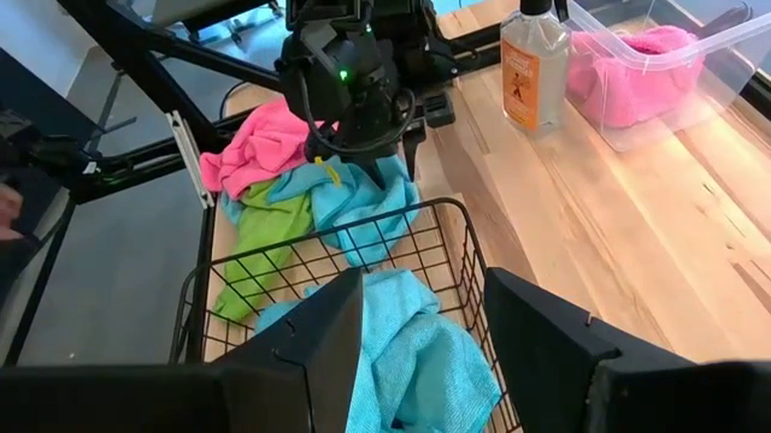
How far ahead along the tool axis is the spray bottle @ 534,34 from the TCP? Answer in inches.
14.4 inches.
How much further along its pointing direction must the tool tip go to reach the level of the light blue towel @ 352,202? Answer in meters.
0.391 meters.
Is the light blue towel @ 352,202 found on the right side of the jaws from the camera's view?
Nope.
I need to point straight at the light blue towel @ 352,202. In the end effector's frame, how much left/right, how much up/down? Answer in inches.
Left by 2.5 inches, then down by 4.2 inches.
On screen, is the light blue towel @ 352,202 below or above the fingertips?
Above.
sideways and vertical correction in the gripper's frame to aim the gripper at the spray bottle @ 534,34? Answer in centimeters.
Right by 14.1 centimeters, then up by 9.3 centimeters.
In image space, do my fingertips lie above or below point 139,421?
Above.
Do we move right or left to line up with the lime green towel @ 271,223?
Left.
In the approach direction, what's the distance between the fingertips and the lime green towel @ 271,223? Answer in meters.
0.379 meters.
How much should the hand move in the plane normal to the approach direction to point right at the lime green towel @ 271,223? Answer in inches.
Left by 6.7 inches, then down by 5.2 inches.
